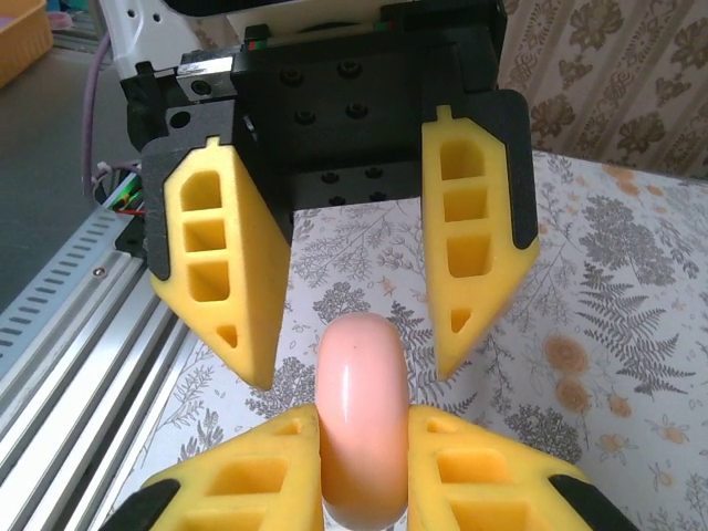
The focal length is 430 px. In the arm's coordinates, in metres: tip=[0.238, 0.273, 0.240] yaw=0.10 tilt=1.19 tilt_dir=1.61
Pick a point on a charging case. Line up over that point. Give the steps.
Charging case: pixel (360, 376)
Going straight down, the gripper lands at: (362, 429)
Error right in the picture ≈ -0.002 m
Error up in the picture ≈ 0.005 m
Picture right, in the arm's axes = (cos(yaw), sin(yaw)) = (cos(0.10), sin(0.10)) = (0.995, 0.100)
Picture up, in the arm's axes = (-sin(yaw), cos(yaw)) = (-0.100, 0.995)
Move = error right × picture right + error up × picture up = -0.002 × (0.995, 0.100) + 0.005 × (-0.100, 0.995) = (-0.002, 0.005) m
New position = tip + move = (0.238, 0.273) + (-0.002, 0.005) = (0.236, 0.278) m
Length of the move = √((-0.002)² + 0.005²) = 0.005 m
Lined up already (within 0.02 m)? 0.005 < 0.02, so yes
